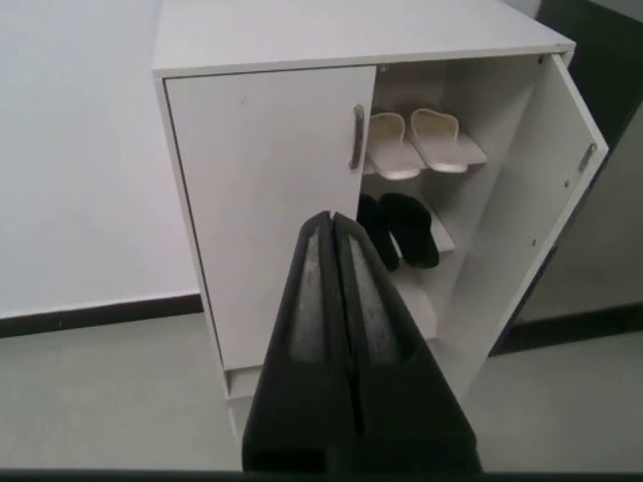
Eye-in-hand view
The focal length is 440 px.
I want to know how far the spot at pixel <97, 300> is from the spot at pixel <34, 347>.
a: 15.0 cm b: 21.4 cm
b
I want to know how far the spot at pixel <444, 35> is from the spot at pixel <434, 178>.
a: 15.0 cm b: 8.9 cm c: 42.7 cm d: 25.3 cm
c
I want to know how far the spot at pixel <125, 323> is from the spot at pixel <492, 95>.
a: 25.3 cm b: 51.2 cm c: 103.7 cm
c
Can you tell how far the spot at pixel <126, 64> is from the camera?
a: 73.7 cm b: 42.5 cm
a
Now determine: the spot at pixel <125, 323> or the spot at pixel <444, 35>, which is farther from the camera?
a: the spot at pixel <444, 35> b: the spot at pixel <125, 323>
b
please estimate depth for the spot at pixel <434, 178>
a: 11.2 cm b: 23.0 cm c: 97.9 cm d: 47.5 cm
c
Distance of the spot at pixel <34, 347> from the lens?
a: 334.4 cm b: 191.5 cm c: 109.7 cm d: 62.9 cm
c
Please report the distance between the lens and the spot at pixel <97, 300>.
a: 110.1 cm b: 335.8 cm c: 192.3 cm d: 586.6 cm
a
